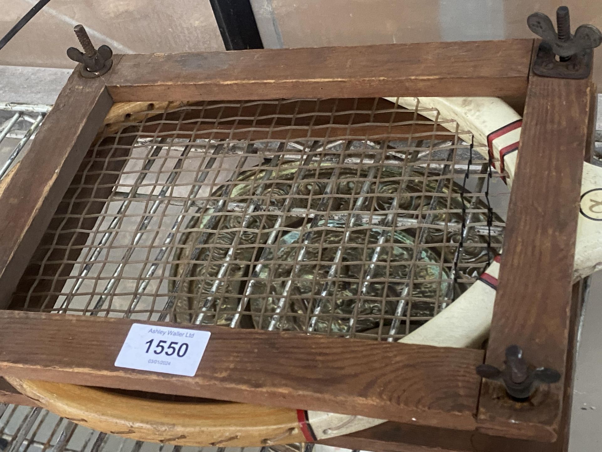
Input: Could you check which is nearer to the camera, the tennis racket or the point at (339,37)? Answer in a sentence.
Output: The closer one is the tennis racket.
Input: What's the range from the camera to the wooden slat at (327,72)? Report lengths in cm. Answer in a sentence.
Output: That's 54.2 cm.
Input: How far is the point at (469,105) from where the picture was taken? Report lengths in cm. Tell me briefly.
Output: About 52.7 cm from the camera.
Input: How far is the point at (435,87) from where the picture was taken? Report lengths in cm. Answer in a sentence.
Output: I'd estimate 52.9 cm.
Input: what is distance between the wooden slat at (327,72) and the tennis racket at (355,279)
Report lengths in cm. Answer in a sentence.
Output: That's roughly 11.1 cm.
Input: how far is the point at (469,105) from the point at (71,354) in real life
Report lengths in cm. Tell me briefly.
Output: Best guess: 23.6 cm.
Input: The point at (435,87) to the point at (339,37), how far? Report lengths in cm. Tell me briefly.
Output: Looks like 27.2 cm.
